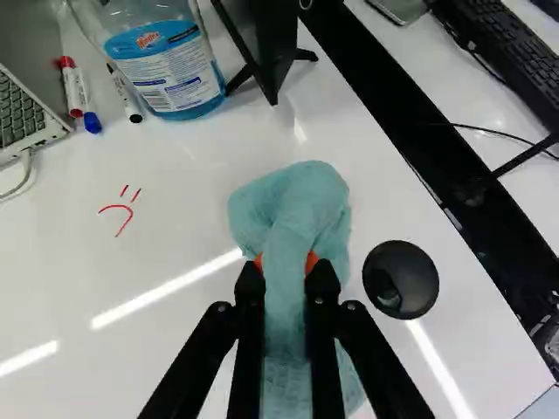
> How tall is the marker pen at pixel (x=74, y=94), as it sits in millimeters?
Around 18mm.
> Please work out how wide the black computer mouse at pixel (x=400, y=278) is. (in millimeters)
Around 91mm.
